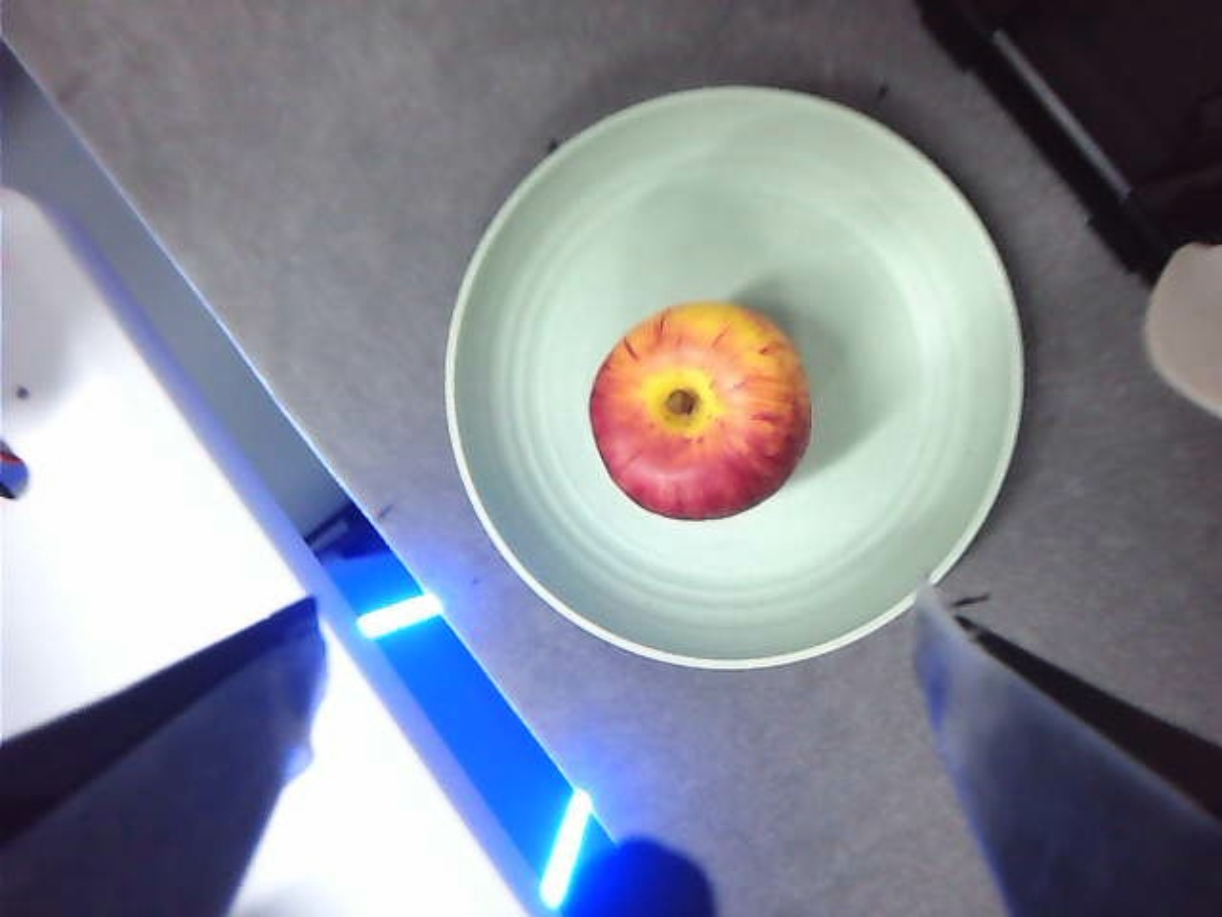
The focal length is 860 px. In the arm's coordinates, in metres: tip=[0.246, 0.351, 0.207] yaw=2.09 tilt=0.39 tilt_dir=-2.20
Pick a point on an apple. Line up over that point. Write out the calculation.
Apple: at (701, 396)
Where the gripper would land: (708, 520)
Error right in the image ≈ 0.002 m
Error up in the image ≈ 0.042 m
Image right, in the arm's axes = (cos(yaw), sin(yaw)) = (cos(2.09), sin(2.09)) = (-0.496, 0.868)
Image up, in the arm's axes = (-sin(yaw), cos(yaw)) = (-0.868, -0.496)
Move = error right × image right + error up × image up = 0.002 × (-0.496, 0.868) + 0.042 × (-0.868, -0.496) = (-0.037, -0.019) m
Goal = tip + move = (0.246, 0.351) + (-0.037, -0.019) = (0.209, 0.332) m
Length of the move = √((-0.037)² + (-0.019)²) = 0.042 m
Lined up before the move (within 0.02 m)? 0.042 ≥ 0.02, so no
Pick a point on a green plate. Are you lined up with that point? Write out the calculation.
Green plate: at (766, 199)
Where the gripper would land: (708, 520)
Error right in the image ≈ 0.019 m
Error up in the image ≈ 0.114 m
Image right, in the arm's axes = (cos(yaw), sin(yaw)) = (cos(2.09), sin(2.09)) = (-0.496, 0.868)
Image up, in the arm's axes = (-sin(yaw), cos(yaw)) = (-0.868, -0.496)
Move = error right × image right + error up × image up = 0.019 × (-0.496, 0.868) + 0.114 × (-0.868, -0.496) = (-0.108, -0.040) m
Goal = tip + move = (0.246, 0.351) + (-0.108, -0.040) = (0.138, 0.311) m
Length of the move = √((-0.108)² + (-0.040)²) = 0.115 m
Lined up (within 0.02 m)? 0.115 ≥ 0.02, so no
